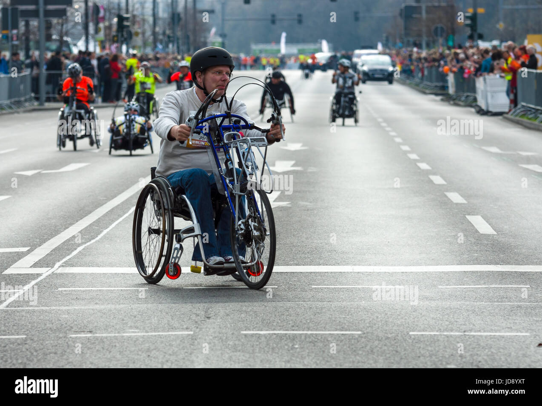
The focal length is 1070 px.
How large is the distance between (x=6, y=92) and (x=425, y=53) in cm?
3254

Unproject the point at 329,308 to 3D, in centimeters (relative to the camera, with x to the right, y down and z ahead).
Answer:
(33, 60, 602)

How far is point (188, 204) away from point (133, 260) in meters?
1.52

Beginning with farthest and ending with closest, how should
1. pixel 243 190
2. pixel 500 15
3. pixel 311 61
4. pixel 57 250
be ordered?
1. pixel 311 61
2. pixel 500 15
3. pixel 57 250
4. pixel 243 190

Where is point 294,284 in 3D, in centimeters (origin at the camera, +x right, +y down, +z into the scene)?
(15, 52, 684)

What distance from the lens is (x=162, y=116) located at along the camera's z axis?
663cm

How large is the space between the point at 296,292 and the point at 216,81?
1.42 meters

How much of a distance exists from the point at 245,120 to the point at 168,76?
50.1 metres

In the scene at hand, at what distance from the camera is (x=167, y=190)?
258 inches

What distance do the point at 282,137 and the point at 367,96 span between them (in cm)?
4120

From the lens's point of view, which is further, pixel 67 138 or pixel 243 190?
pixel 67 138

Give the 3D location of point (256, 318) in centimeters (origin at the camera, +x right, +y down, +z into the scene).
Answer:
(-8, 62, 573)

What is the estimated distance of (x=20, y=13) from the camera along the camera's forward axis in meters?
37.8

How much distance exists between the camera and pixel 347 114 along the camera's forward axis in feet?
87.1

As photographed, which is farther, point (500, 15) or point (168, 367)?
point (500, 15)

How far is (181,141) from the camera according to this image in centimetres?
632

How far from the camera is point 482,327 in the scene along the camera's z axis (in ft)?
17.9

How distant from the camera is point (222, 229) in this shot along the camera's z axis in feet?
21.9

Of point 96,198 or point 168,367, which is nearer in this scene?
point 168,367

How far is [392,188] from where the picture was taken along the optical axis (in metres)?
12.9

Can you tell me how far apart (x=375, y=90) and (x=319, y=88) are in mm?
3951

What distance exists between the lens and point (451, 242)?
872 cm
